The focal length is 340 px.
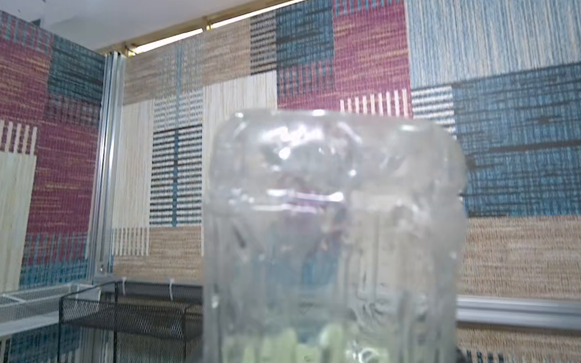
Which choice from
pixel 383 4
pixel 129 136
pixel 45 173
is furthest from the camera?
pixel 129 136

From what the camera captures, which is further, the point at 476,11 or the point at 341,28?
the point at 341,28

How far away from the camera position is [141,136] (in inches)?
35.40

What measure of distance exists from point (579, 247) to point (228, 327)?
0.586 meters

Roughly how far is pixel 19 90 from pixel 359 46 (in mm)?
726

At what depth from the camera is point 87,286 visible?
872mm

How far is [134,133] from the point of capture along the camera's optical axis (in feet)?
2.994

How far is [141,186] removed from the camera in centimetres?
88.9

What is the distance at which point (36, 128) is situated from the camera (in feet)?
2.670

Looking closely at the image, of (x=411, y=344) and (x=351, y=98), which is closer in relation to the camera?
(x=411, y=344)

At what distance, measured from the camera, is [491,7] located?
520mm

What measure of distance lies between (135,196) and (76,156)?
164mm

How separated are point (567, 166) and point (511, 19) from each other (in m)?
0.237

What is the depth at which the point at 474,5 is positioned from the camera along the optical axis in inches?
20.97

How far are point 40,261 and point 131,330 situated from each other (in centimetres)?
31.7

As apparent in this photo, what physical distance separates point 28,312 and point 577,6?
1117 millimetres

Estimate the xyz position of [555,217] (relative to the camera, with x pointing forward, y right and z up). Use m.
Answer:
(0.480, 0.396, -0.049)

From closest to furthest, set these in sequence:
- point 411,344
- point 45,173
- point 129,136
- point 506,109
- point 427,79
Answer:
1. point 411,344
2. point 506,109
3. point 427,79
4. point 45,173
5. point 129,136

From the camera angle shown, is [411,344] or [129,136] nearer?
[411,344]

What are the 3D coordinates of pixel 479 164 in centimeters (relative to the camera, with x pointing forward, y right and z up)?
(53.0, 30.8, 2.6)

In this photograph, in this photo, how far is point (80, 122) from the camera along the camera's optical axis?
89.6 centimetres

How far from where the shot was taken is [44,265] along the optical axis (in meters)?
0.834

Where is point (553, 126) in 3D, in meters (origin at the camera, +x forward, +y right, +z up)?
(0.480, 0.403, 0.079)
